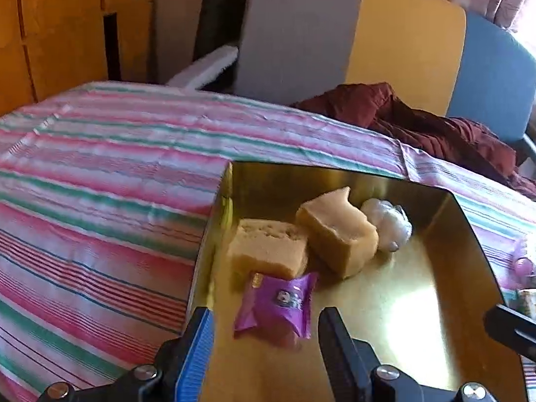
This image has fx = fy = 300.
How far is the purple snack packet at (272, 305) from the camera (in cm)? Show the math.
Physical size: about 5.4 cm
Endpoints: (242, 302), (310, 310)
Apparent size = sqrt((310 - 242)^2 + (310 - 302)^2) = 68 px
Depth = focal length * physical size / apparent size = 300 * 5.4 / 68 = 23.8 cm
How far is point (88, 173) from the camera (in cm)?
36.7
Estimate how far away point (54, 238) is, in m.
0.29
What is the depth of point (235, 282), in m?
0.28
